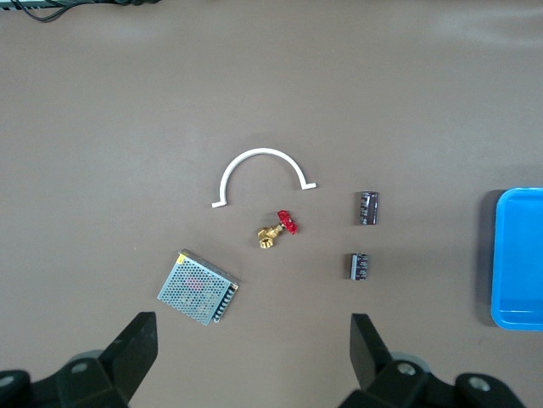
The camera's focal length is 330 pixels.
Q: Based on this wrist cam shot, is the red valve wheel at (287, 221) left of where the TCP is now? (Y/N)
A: N
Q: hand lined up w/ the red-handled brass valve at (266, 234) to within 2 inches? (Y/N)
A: Y
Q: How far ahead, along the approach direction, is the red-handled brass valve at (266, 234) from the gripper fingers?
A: approximately 17.7 inches
